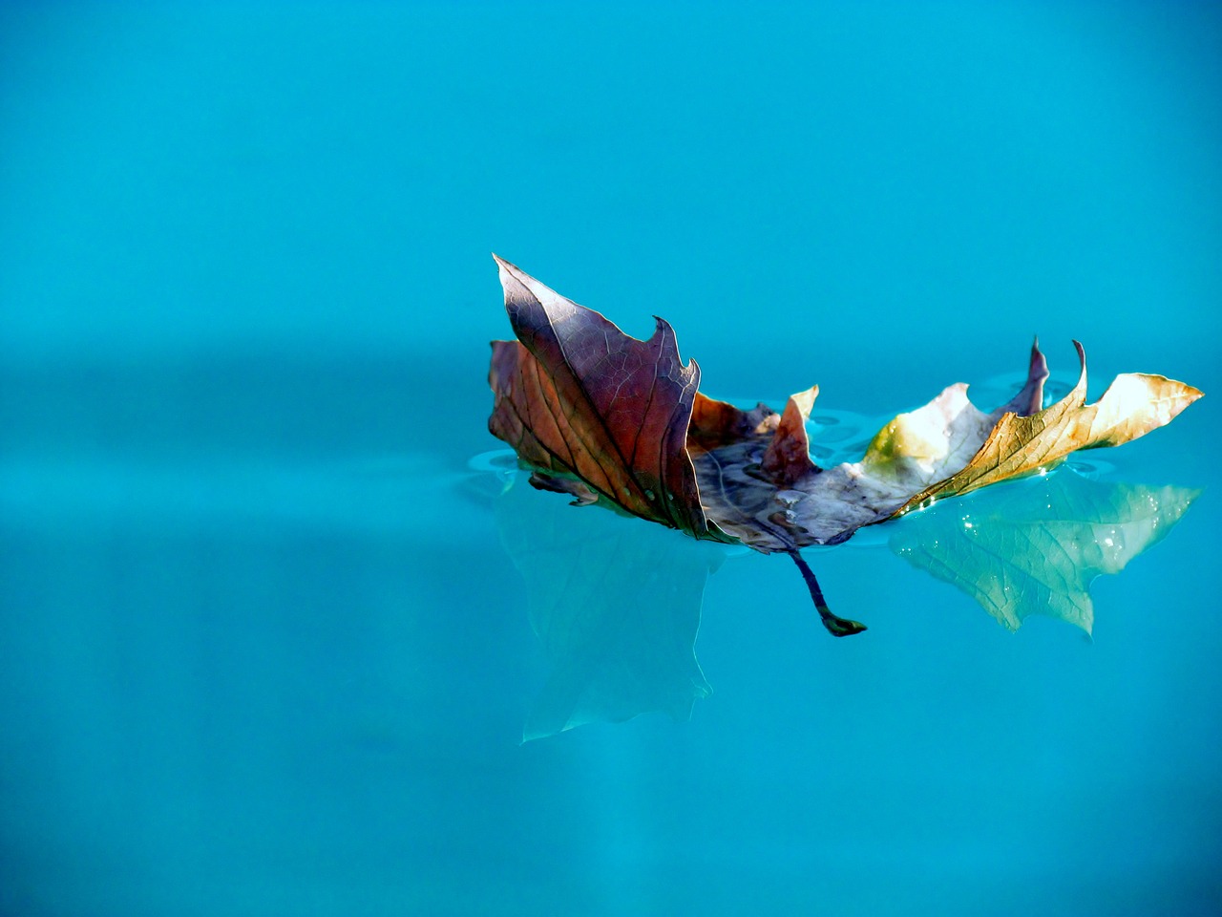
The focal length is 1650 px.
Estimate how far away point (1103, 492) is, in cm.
40.6
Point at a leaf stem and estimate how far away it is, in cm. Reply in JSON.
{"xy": [821, 603], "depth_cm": 33.8}
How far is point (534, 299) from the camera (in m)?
0.327
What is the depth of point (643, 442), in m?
0.341
